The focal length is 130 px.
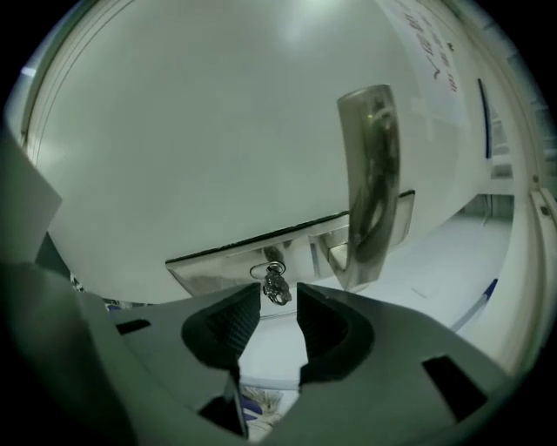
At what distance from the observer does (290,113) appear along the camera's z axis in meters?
0.09

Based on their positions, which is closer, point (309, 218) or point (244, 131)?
point (244, 131)

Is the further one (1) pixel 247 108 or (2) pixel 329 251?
(2) pixel 329 251

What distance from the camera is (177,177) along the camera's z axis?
9.9 centimetres

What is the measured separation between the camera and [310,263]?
0.479ft

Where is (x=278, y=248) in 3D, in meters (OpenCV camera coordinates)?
(-0.001, 0.029, 0.135)

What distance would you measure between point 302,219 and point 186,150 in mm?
125

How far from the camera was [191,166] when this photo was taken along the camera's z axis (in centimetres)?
9.8

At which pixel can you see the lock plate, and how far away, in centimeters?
[217,266], 13.7 centimeters

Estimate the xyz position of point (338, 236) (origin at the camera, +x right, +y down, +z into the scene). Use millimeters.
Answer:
(64, 17, 134)

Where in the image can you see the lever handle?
[370, 174]

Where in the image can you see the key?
(276, 286)

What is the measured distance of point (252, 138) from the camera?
9.6 cm

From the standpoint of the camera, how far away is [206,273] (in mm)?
140

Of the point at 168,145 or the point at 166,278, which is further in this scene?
the point at 166,278

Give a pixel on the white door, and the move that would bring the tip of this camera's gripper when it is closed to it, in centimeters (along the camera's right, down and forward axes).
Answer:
(200, 131), offset (-5.8, -12.8, -1.9)

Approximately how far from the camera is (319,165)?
0.366 ft

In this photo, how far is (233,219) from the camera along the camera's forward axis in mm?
123

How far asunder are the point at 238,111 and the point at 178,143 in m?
0.06

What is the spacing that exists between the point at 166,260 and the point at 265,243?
0.433 ft

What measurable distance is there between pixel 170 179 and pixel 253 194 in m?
0.08
